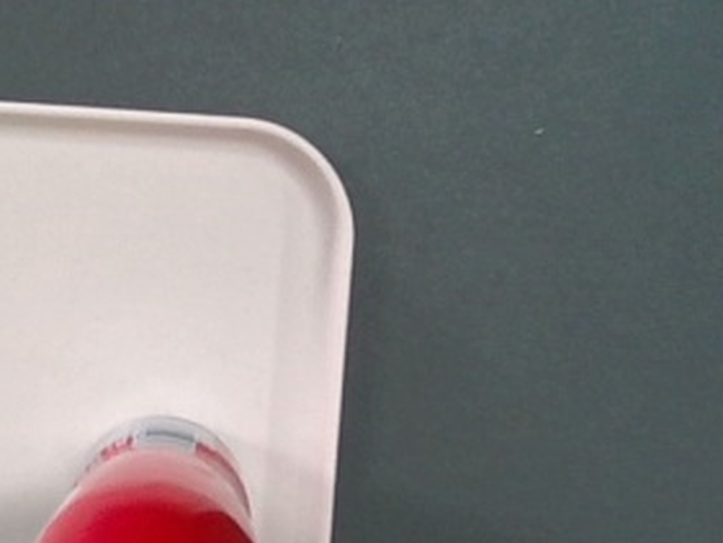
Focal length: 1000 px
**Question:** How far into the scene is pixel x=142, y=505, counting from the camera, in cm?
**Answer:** The depth is 17.8 centimeters.

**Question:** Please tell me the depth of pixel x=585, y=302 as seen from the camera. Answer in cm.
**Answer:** Depth: 32.7 centimeters.

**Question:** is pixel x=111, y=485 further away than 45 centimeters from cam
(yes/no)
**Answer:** No

